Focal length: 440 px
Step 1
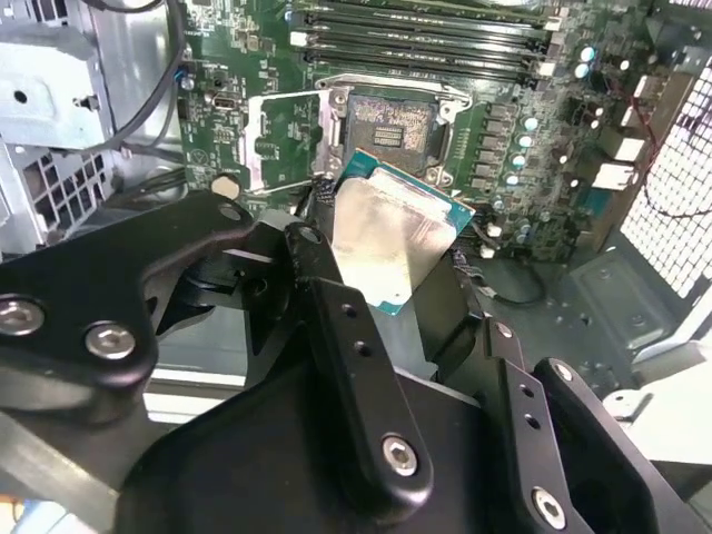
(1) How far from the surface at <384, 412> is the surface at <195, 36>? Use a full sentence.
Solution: The surface at <195, 36> and the surface at <384, 412> are 11.0 inches apart.
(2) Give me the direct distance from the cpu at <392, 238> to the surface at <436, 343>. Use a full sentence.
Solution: The distance of the cpu at <392, 238> from the surface at <436, 343> is about 1.5 inches.
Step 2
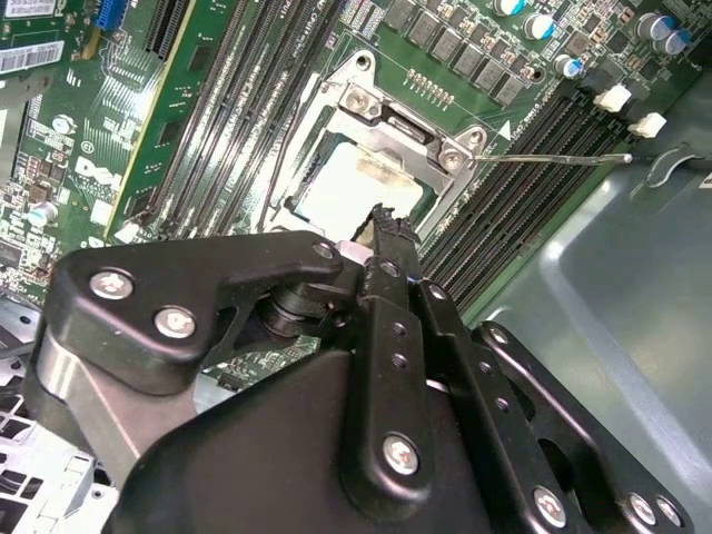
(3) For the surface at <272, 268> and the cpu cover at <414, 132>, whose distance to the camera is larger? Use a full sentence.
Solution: Out of the surface at <272, 268> and the cpu cover at <414, 132>, the one further from the camera is the cpu cover at <414, 132>.
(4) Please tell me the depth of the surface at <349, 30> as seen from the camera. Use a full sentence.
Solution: The camera sees the surface at <349, 30> at a depth of 6.4 inches.
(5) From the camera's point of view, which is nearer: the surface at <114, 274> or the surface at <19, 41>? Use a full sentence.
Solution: Of the surface at <114, 274> and the surface at <19, 41>, the shallower in depth is the surface at <114, 274>.
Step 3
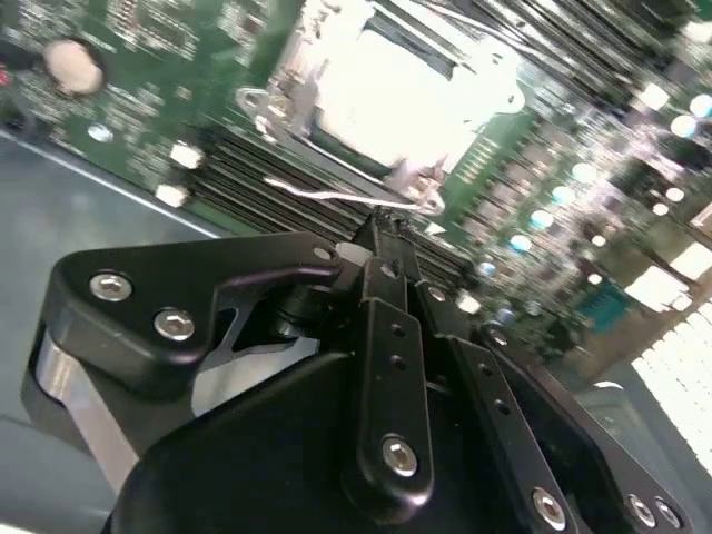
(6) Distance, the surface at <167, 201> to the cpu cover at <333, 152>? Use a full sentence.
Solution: Measured in 3D, the distance from the surface at <167, 201> to the cpu cover at <333, 152> is 3.0 inches.
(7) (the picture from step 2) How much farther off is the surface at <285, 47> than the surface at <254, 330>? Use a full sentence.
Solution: Measured from the camera, the surface at <285, 47> sits behind the surface at <254, 330> by 2.3 inches.
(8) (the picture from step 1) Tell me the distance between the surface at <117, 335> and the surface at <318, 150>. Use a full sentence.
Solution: The Euclidean distance from the surface at <117, 335> to the surface at <318, 150> measures 10.1 inches.
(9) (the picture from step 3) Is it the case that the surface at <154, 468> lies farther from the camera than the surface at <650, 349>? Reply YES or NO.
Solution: NO
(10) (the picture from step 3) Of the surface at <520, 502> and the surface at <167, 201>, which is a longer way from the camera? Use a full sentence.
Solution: Between the surface at <520, 502> and the surface at <167, 201>, the greater distance from the camera belongs to the surface at <167, 201>.
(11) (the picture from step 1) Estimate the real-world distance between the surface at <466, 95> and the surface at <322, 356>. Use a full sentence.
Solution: The 3D distance between the surface at <466, 95> and the surface at <322, 356> comes to 10.1 inches.
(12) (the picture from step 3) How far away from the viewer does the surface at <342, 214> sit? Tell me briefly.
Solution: The depth at the surface at <342, 214> is 8.3 inches.
